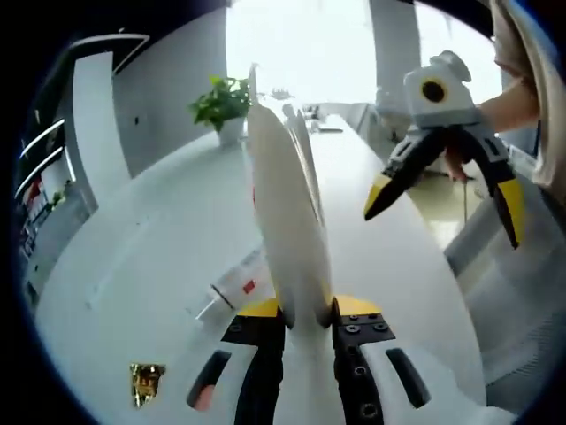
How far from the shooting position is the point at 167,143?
80.27 inches

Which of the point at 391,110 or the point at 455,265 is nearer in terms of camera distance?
the point at 455,265

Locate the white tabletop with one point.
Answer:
(133, 266)

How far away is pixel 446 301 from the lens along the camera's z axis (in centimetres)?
15.3

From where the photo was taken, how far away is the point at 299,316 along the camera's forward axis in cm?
8.1

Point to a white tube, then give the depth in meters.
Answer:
(244, 280), 0.177 meters

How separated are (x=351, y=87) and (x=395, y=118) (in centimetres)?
60.3

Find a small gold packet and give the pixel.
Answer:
[146, 383]

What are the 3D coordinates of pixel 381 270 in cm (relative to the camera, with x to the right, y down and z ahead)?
(9.8, 6.4, 20.7)

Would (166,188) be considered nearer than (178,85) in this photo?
Yes

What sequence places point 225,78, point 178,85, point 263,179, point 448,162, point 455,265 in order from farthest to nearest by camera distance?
point 178,85, point 225,78, point 455,265, point 448,162, point 263,179

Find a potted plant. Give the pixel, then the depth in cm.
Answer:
(221, 102), 66.4 cm

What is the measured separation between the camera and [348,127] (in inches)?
37.80

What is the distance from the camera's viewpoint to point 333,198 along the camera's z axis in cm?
34.5

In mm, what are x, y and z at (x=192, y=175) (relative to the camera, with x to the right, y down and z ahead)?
(-350, -136, 526)

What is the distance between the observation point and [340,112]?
69.35 inches

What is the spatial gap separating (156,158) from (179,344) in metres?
3.038

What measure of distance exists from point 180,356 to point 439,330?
27.2cm

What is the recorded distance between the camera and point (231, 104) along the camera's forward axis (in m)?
0.678

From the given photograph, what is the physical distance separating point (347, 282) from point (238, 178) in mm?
377

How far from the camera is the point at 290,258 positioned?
69mm
